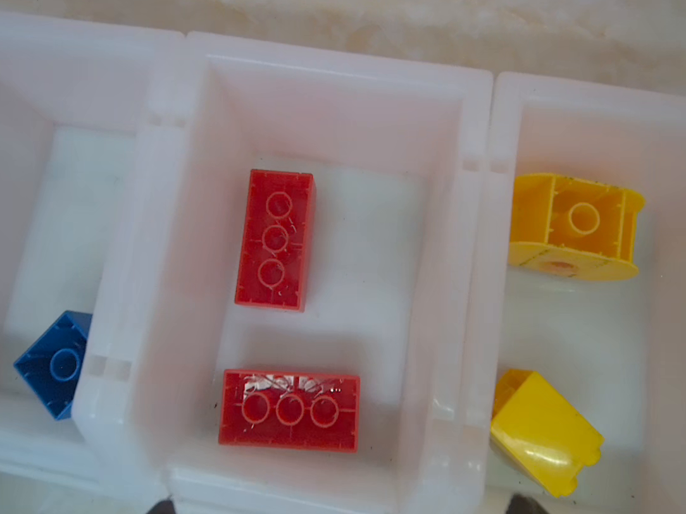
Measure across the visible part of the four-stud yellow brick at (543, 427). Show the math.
True size ≈ 3.3 cm
Edges: (513, 459), (568, 403)
Apparent size = √((568 - 513)² + (459 - 403)²) = 78 px
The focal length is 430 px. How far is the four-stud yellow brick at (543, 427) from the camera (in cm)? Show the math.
Distance = focal length · true size / apparent size = 430 · 3.3 / 78 = 18.2 cm
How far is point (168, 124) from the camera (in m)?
0.162
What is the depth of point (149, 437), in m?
0.160
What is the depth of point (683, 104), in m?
0.154
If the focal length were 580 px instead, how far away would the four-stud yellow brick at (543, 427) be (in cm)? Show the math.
Distance = focal length · true size / apparent size = 580 · 3.3 / 78 = 24.5 cm
